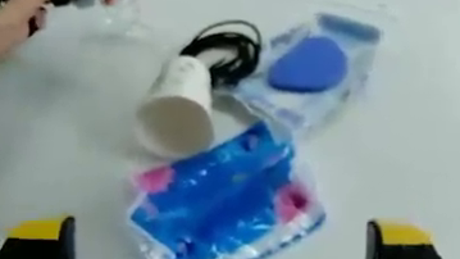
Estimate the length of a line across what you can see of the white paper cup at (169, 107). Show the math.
Real span ≈ 5.8 cm
Edge pixels: (139, 110), (210, 105)
Span in the image = √((210 - 139)² + (110 - 105)²) = 71 px
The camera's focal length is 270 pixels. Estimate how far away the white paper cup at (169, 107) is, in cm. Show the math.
Distance from the camera = focal length · real span / span in the image = 270 · 5.8 / 71 = 22.1 cm
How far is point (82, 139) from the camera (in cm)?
27.8
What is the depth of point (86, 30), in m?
0.472
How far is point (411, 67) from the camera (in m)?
0.288
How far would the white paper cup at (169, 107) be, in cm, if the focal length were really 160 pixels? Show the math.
Distance from the camera = focal length · real span / span in the image = 160 · 5.8 / 71 = 13.1 cm
